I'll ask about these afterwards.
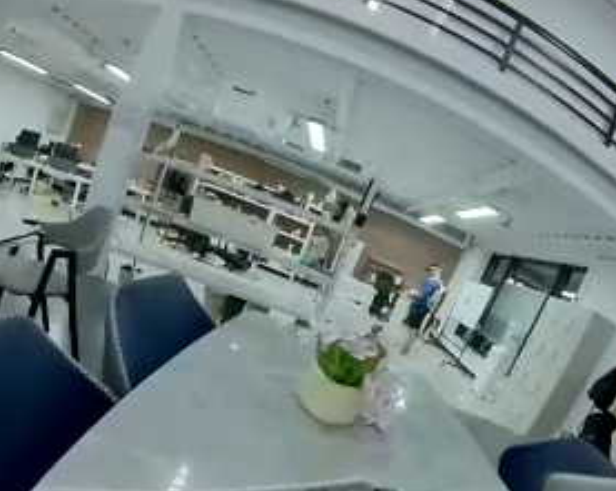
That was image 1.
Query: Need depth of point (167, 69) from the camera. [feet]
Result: 8.8
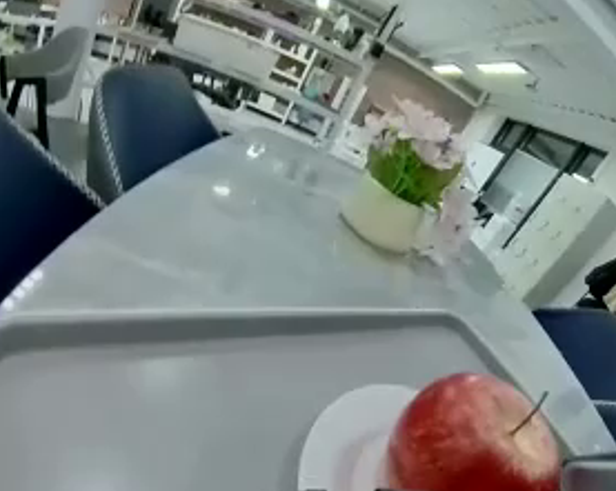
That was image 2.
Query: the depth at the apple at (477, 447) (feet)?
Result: 0.3
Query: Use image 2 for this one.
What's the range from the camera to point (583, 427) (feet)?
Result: 1.0
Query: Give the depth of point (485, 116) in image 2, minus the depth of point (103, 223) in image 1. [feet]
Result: 14.1
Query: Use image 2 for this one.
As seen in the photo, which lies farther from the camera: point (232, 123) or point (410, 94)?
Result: point (410, 94)
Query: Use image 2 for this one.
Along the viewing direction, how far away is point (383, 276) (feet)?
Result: 1.3
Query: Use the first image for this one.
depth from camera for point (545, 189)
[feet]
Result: 10.3
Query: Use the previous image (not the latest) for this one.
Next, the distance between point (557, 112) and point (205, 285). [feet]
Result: 11.1
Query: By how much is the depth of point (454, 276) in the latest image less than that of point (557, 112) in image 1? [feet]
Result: 6.1
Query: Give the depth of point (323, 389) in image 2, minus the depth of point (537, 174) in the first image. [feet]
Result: -8.8
